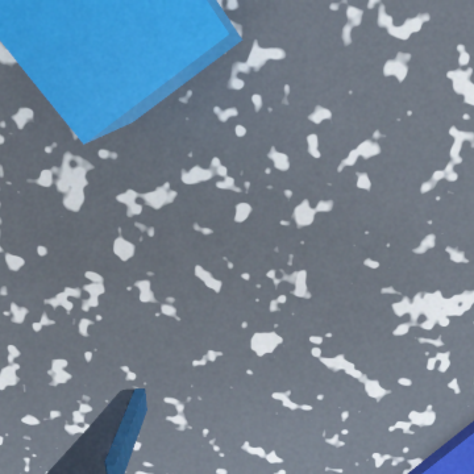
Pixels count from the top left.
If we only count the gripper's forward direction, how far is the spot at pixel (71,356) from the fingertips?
4 cm.
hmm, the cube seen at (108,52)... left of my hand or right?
Left.
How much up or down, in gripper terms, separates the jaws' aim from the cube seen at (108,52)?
7 cm up.
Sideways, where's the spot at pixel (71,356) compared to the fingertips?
7 cm to the left.
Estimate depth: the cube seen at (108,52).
9 cm.
